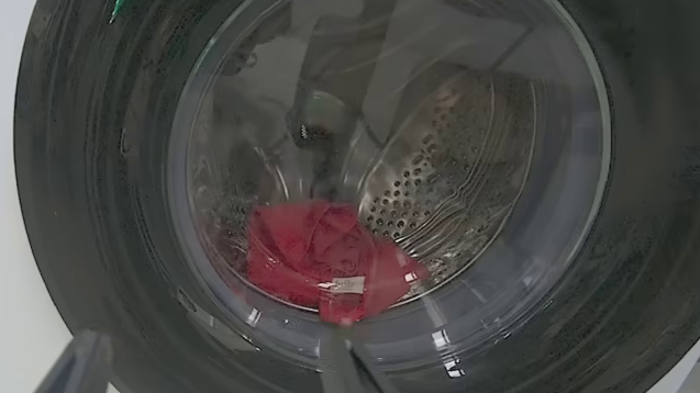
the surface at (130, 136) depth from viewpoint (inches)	12.8
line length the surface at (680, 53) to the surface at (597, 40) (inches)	1.7
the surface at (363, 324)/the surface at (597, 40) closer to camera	surface at (597, 40)
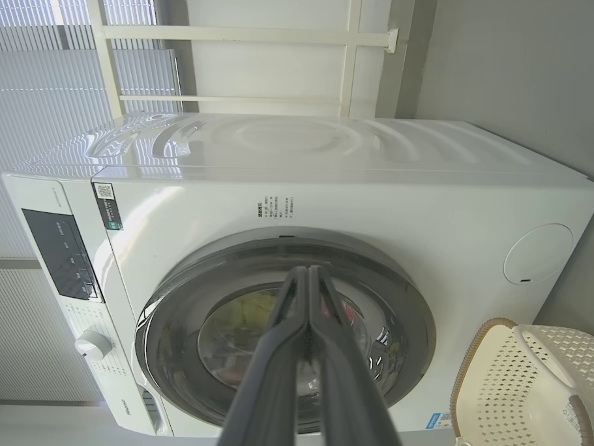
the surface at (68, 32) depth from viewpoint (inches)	38.7
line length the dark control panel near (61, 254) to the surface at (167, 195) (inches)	7.3
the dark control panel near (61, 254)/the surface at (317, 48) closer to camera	dark control panel near (61, 254)
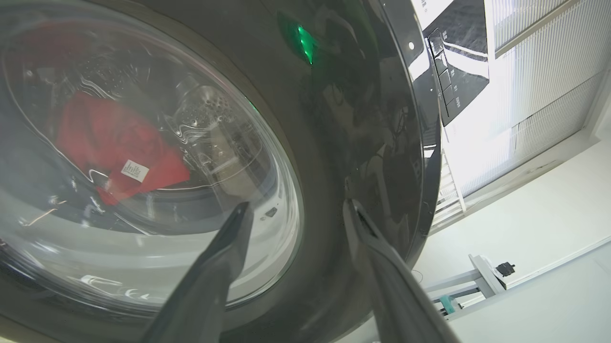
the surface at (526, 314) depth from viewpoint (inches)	37.5
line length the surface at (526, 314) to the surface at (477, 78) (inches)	49.9
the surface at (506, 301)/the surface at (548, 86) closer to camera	surface at (506, 301)
